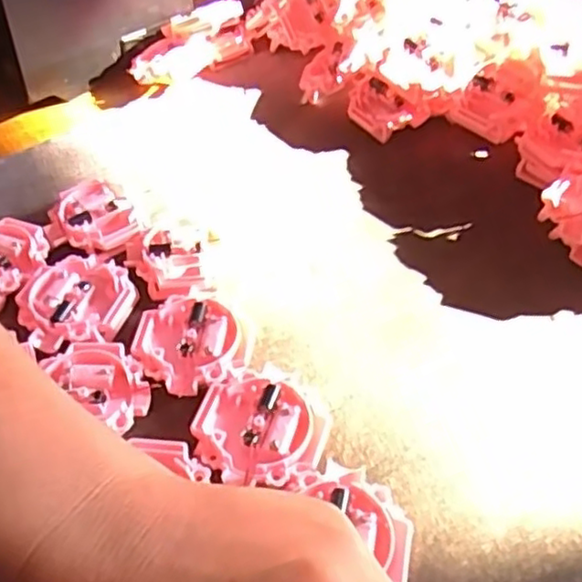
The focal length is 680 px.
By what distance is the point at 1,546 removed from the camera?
169mm

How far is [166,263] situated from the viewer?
33.7 cm

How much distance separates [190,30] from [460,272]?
0.252m

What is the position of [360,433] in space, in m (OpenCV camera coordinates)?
(0.029, 0.060, 0.286)

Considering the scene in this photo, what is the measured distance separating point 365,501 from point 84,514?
112mm

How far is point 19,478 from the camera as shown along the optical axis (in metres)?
0.180

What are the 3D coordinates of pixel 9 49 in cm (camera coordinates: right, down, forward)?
(-18.5, -15.9, 44.2)

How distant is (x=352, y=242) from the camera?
0.362 metres

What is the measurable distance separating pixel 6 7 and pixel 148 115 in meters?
0.103

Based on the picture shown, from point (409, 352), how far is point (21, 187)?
0.801 ft

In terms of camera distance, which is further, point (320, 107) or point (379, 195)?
point (320, 107)

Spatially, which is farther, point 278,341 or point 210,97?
point 210,97

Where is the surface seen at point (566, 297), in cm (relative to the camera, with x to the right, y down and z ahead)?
(13.3, 0.3, 33.1)

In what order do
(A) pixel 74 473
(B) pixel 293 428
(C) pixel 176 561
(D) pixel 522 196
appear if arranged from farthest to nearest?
(D) pixel 522 196 → (B) pixel 293 428 → (A) pixel 74 473 → (C) pixel 176 561

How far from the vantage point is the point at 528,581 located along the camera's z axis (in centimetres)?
24.7

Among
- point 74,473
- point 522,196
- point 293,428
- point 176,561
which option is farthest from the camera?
point 522,196

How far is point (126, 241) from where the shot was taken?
34.9cm

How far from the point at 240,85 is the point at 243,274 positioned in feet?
0.596

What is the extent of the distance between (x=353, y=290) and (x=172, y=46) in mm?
236

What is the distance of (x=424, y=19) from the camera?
1.397ft

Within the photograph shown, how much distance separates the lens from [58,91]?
0.451m

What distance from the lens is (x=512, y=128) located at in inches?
15.04

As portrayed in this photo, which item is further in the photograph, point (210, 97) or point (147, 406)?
point (210, 97)
